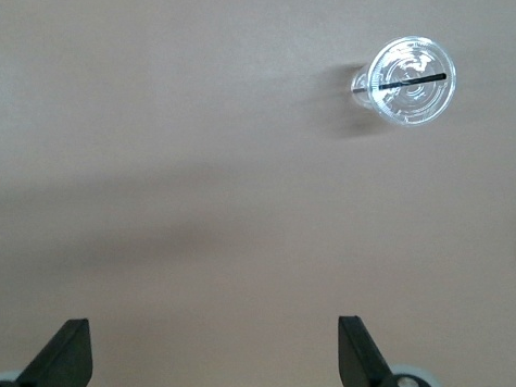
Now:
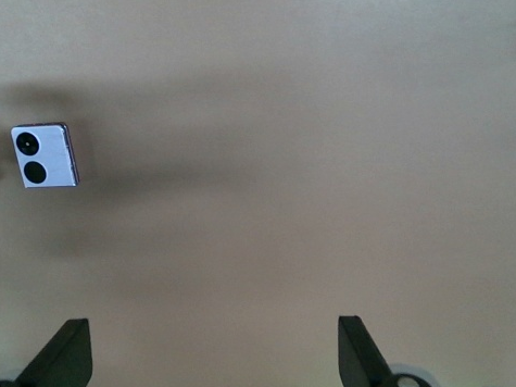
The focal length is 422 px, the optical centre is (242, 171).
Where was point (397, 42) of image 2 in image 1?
[217, 116]
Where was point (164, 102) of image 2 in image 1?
[31, 165]
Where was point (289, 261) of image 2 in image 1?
[146, 304]
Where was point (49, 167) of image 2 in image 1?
out of view
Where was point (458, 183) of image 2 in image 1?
[280, 227]
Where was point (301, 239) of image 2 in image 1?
[155, 283]
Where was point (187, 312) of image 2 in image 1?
hidden
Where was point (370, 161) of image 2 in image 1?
[207, 211]
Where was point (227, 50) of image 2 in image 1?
[83, 122]
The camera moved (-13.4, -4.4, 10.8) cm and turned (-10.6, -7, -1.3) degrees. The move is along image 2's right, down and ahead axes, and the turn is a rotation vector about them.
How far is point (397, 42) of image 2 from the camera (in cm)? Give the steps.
In image 1: (217, 116)
Lens distortion: small
Without the rotation = (217, 116) rotated by (10.6, 7, 1.3) degrees = (271, 34)
Shift in x = 271 - 397 = -126 px
Pixels from centre = 271 - 242 = 29 px
Depth = (focal length * move right - pixels from centre * move ahead) / shift = (422 * (-13.4) - 29 * 10.8) / (-126) = (-5654.8 - 313.2) / (-126) = -5968 / (-126) = 47.4 cm
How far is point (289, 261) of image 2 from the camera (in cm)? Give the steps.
In image 1: (146, 304)
Lens distortion: small
Without the rotation = (146, 304) rotated by (10.6, 7, 1.3) degrees = (200, 219)
Shift in x = 200 - 289 = -89 px
Pixels from centre = 200 - 242 = -42 px
Depth = (focal length * move right - pixels from centre * move ahead) / shift = (422 * (-13.4) - (-42) * 10.8) / (-89) = (-5654.8 - (-453.6)) / (-89) = -5201.2 / (-89) = 58.4 cm
